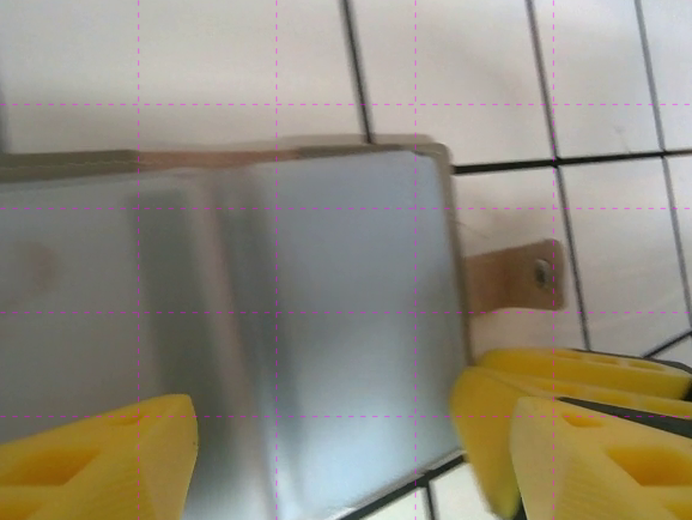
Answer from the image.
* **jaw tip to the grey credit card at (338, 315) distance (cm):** 4.0
